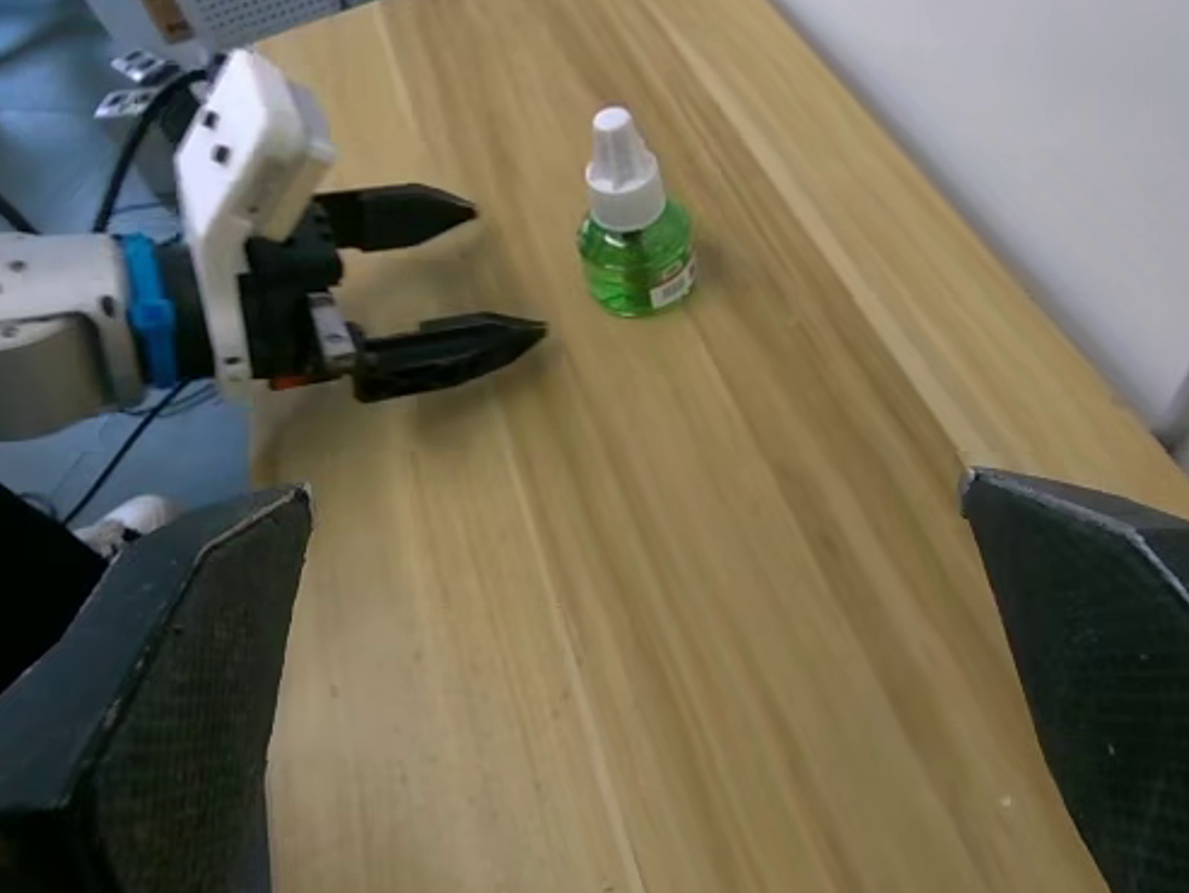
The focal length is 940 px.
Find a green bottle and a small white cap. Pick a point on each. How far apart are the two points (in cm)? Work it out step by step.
Green bottle: pixel (635, 242), depth: about 37.6 cm
Small white cap: pixel (623, 177), depth: about 35.8 cm
Offset in the image plane: about 2.3 cm
Depth offset = 37.6 - 35.8 = 1.8 cm
Straight-line distance = sqrt(offset in the image plane^2 + depth offset^2) = sqrt(2.3^2 + 1.8^2) = 2.9 cm
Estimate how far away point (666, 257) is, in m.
0.377
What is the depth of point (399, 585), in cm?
33.8
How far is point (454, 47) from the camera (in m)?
0.548
